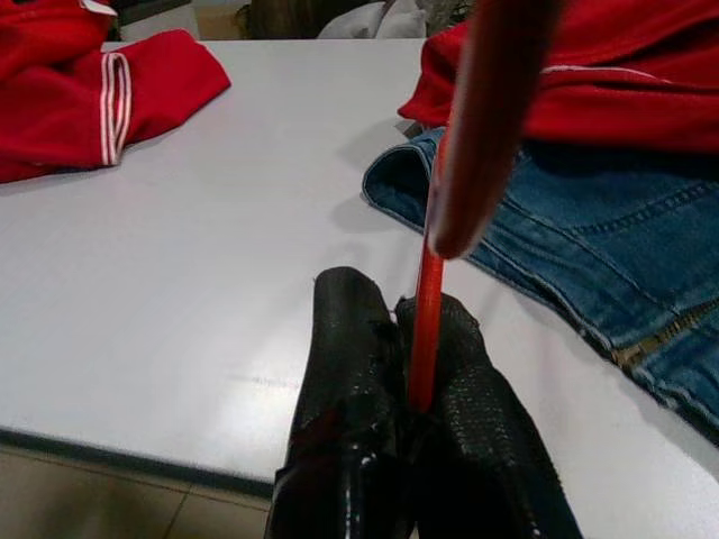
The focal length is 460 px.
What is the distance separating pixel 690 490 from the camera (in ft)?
0.491

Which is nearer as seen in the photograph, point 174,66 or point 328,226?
point 328,226

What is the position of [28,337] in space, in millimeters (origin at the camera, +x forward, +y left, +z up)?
(225, 163, -36)

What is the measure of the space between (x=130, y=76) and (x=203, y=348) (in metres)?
0.345

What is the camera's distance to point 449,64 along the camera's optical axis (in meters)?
0.335

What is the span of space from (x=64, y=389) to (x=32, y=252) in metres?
0.133

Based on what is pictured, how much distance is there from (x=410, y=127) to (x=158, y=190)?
0.722 ft

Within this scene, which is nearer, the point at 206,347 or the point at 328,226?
the point at 206,347

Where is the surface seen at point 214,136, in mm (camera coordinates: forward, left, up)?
(425, 136, 119)

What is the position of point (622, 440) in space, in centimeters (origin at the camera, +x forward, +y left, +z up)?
(16.4, -9.5, -6.4)

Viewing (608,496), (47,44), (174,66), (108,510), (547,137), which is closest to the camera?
(608,496)

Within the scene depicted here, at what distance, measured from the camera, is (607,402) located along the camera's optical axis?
0.177 meters

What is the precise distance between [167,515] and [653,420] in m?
0.885

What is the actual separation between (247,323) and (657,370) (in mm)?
178

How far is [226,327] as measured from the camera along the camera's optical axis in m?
0.222

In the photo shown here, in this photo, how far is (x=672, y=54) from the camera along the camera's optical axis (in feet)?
0.822

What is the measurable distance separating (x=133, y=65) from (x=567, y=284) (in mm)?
442

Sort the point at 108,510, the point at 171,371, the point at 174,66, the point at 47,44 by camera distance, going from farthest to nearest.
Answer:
1. the point at 108,510
2. the point at 174,66
3. the point at 47,44
4. the point at 171,371

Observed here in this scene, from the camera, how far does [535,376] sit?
18.8cm

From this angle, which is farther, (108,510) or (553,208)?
(108,510)

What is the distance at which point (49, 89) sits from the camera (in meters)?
0.370

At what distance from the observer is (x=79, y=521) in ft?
2.707

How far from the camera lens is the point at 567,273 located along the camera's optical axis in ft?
0.729
